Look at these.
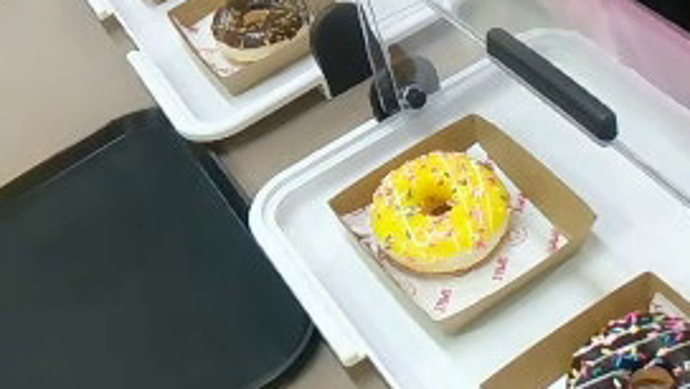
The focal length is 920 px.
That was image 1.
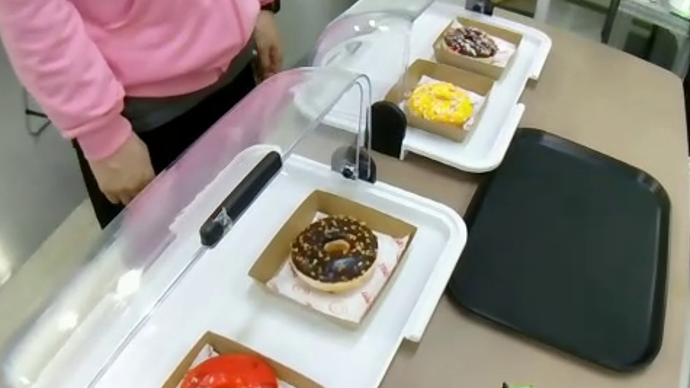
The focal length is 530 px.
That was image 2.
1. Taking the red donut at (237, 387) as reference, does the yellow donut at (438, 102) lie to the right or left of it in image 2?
right
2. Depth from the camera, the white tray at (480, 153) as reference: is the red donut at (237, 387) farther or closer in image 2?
closer
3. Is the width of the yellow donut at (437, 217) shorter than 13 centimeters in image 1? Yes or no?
yes
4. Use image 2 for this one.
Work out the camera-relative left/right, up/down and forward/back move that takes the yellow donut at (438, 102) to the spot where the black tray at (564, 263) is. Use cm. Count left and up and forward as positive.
[-12.2, -22.6, -13.9]
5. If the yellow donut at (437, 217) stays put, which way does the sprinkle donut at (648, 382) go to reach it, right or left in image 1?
left
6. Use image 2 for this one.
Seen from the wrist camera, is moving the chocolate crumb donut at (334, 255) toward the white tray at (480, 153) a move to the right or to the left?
right
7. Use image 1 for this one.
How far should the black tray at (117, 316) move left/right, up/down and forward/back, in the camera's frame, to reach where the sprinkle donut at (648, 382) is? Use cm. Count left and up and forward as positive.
[-34.3, -1.5, -17.9]
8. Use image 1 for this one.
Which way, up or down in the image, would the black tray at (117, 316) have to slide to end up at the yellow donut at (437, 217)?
up
